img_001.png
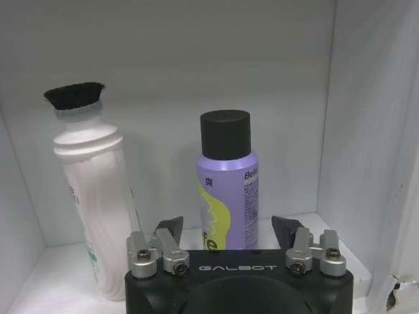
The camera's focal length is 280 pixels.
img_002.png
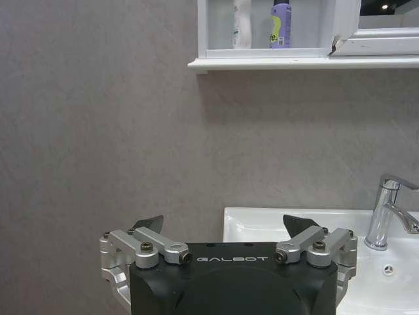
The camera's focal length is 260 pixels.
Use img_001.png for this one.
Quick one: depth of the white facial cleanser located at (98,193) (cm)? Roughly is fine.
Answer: About 17 centimetres.
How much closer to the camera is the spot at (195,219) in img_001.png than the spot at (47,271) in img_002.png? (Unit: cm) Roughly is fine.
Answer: 59 centimetres.
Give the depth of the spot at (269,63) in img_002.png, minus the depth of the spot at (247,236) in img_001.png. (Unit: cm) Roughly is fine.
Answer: 32 centimetres.
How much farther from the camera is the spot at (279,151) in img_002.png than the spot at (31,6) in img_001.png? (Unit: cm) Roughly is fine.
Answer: 50 centimetres.
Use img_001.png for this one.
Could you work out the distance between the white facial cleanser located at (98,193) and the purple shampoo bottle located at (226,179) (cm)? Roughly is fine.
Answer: About 8 centimetres.
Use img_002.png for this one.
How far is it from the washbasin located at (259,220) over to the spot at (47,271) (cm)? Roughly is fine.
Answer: About 73 centimetres.
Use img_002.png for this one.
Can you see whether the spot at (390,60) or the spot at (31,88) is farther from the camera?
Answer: The spot at (31,88).
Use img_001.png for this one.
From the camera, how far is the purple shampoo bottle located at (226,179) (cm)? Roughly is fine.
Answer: About 19 centimetres.
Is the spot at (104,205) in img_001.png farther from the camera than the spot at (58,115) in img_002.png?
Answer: No.
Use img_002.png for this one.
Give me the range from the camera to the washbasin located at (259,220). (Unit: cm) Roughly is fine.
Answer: About 71 centimetres.
